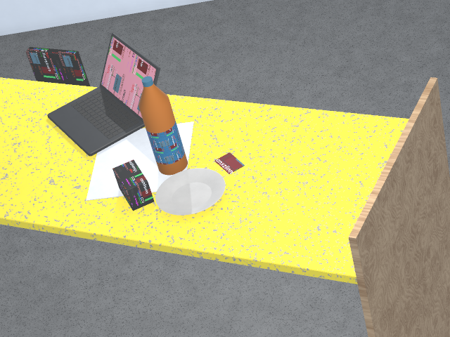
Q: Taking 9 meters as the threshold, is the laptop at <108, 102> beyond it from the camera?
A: no
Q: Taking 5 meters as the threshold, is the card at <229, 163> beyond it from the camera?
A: no
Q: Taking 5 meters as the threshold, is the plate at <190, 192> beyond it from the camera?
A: no
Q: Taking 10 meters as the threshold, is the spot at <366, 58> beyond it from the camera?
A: no
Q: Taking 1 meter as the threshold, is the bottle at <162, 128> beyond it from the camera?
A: yes
